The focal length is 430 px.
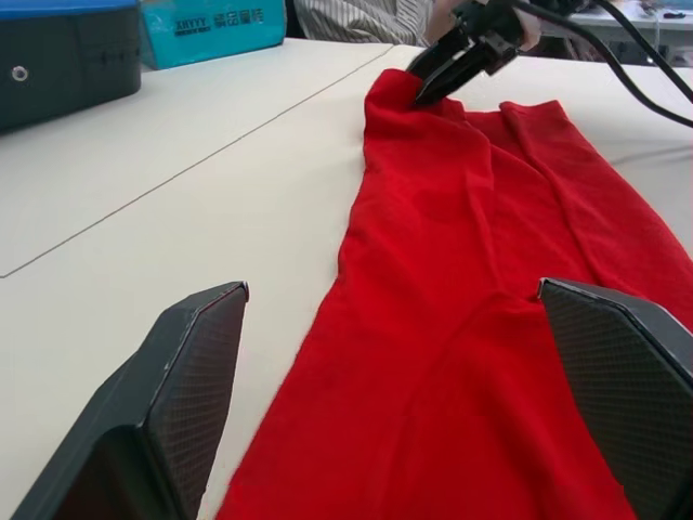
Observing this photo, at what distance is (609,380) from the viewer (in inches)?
2.88

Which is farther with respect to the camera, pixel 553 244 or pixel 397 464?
pixel 553 244

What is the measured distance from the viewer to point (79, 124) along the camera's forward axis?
394mm

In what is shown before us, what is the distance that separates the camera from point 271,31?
0.680 meters

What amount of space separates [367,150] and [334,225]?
0.094 meters

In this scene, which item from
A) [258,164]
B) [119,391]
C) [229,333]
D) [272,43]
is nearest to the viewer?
[119,391]

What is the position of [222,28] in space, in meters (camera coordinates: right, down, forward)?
(-0.179, -0.331, 0.607)

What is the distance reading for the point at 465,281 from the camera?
0.189 m

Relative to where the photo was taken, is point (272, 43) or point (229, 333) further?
point (272, 43)

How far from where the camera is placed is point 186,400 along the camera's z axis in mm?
65

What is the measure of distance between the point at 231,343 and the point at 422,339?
0.100 m

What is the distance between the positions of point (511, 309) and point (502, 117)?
249 mm

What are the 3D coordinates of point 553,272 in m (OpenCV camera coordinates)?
(0.097, 0.006, 0.199)

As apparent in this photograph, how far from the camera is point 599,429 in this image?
7.7 cm

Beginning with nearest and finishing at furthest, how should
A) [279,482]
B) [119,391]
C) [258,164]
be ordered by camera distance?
[119,391], [279,482], [258,164]

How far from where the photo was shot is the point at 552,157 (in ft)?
1.004

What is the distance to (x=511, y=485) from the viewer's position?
0.408 ft

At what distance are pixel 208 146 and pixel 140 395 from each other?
322 mm

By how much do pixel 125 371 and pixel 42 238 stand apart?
228mm

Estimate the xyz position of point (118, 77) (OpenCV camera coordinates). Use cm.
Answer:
(-23.9, -19.0, 44.1)

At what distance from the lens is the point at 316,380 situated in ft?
0.512

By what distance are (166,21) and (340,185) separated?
1.392ft

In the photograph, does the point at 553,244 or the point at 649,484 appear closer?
the point at 649,484
